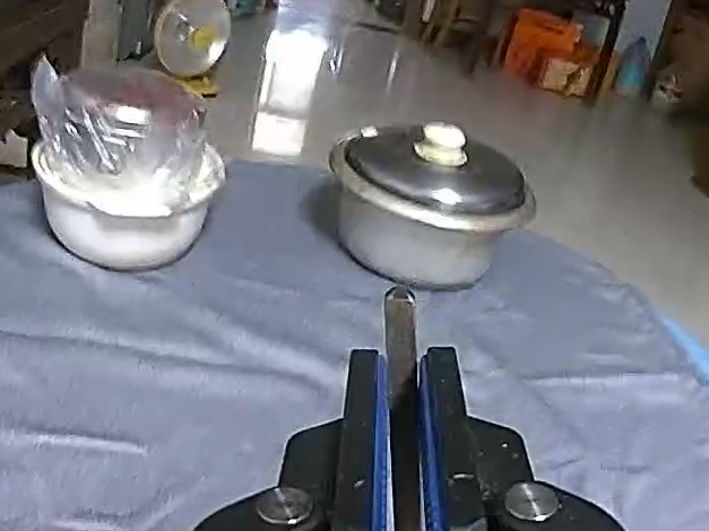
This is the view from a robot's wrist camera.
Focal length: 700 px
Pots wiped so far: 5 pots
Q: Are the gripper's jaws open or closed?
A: The jaws are nearly closed, with a thin object between them.
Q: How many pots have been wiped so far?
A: 5 pots
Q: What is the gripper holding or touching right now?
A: It is holding a narrow metal strip with a rounded end.
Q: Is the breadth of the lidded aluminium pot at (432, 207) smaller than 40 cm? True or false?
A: true
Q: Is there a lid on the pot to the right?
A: Yes, there is.
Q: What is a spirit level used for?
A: It is used to check whether a surface is perfectly horizontal or vertical.
